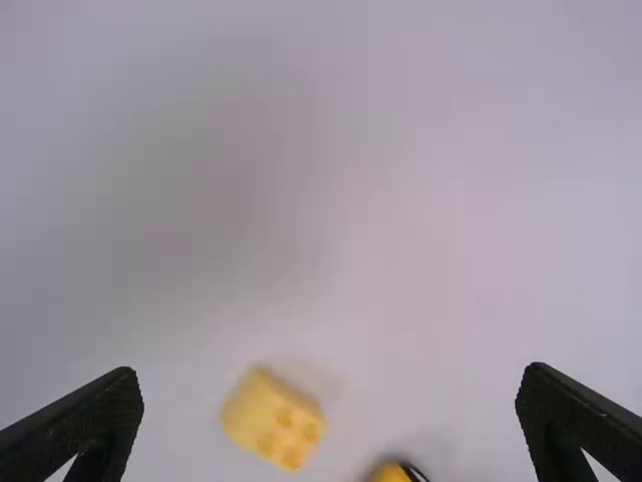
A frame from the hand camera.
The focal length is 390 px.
Q: Going by the picture from the wrist, should the gripper shift up or shift down to point at the paler yellow block at column 271, row 419?
A: down
Q: Would a 100 mm advance of the TCP along its approach vector fall short of the paler yellow block at column 271, row 419? Return a boolean.
A: false
Q: Tell me the sideways offset of the paler yellow block at column 271, row 419 relative to the end effector. Answer in mm.
A: 30 mm left
